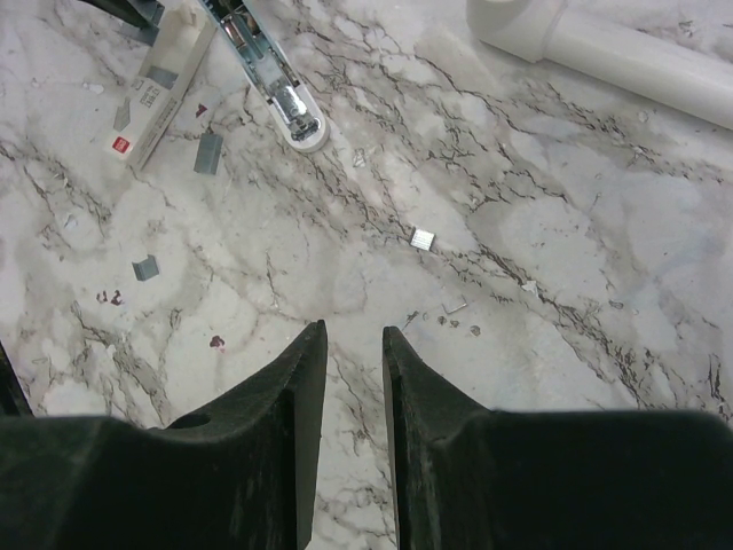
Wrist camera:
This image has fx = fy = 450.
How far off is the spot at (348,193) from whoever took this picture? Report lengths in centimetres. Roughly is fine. 27cm
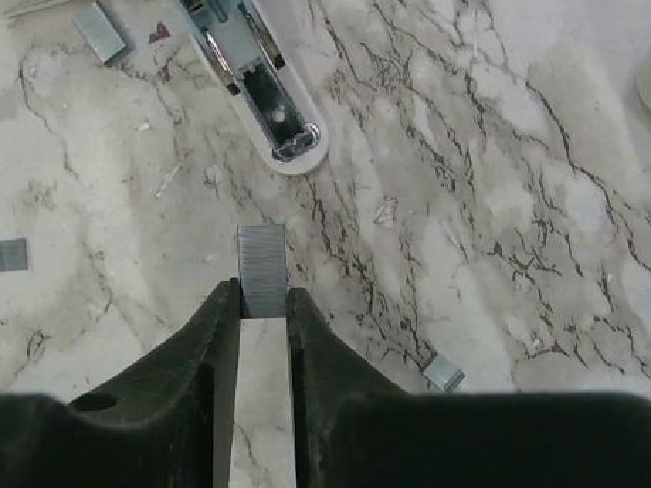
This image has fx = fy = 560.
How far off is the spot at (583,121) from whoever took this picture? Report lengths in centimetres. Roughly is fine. 21cm
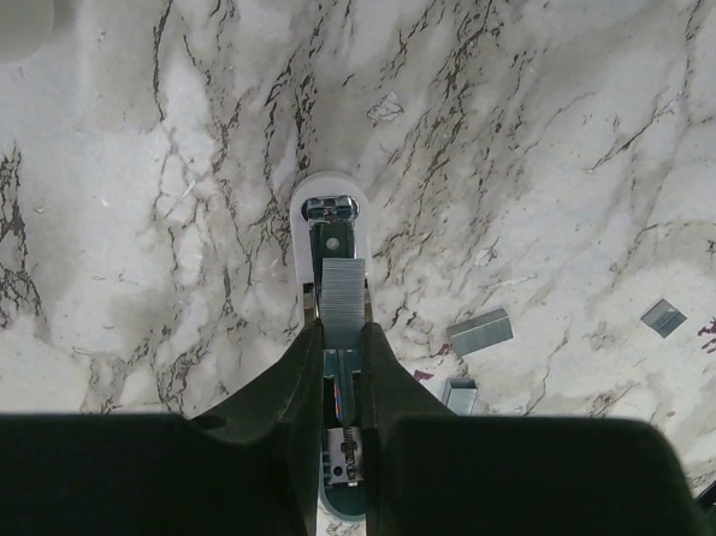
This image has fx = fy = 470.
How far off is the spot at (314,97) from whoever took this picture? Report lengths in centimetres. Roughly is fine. 15cm
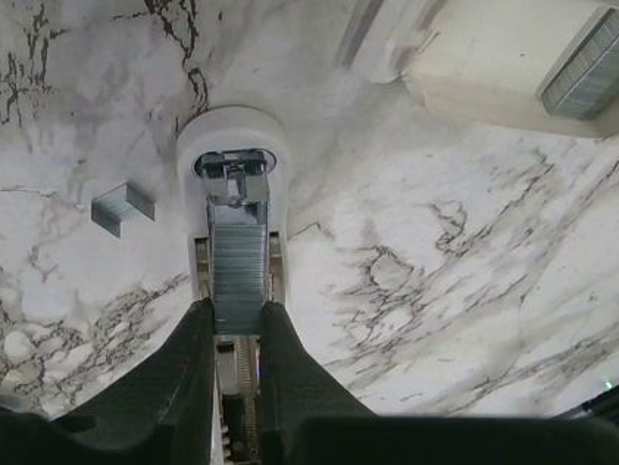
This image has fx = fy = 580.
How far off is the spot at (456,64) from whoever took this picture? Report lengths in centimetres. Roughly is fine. 13cm
